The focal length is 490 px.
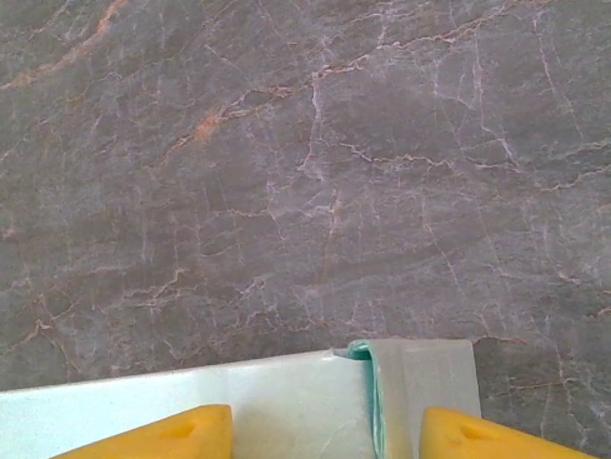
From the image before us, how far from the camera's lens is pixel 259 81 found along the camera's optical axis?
0.24m

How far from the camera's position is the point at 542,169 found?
0.17 meters

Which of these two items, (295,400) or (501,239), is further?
(501,239)

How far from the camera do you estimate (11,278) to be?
0.995 feet

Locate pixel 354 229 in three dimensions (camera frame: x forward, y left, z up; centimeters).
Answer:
(20.0, -2.0, 0.0)

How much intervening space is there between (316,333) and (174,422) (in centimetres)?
12.2

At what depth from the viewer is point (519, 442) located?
7.3 centimetres

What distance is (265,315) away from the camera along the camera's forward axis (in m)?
0.21

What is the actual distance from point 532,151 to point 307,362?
4.93 inches

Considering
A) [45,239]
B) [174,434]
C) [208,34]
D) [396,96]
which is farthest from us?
[45,239]

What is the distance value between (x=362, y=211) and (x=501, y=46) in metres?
0.08

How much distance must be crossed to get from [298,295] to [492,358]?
0.08m

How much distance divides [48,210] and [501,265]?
0.26 m

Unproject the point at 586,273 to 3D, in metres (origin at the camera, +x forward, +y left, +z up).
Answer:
(0.157, -0.094, -0.015)

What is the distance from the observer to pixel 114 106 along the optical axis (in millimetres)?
282

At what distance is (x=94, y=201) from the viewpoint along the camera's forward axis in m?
0.28

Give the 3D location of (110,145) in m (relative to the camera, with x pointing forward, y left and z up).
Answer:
(0.279, 0.109, 0.047)

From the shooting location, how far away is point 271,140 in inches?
8.93

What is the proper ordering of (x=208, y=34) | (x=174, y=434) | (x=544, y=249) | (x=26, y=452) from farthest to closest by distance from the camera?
(x=208, y=34), (x=544, y=249), (x=26, y=452), (x=174, y=434)

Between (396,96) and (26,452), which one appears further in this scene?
(396,96)

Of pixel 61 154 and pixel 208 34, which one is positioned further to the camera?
pixel 61 154

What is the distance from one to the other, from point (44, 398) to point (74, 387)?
0.01 meters

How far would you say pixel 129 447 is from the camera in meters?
0.07
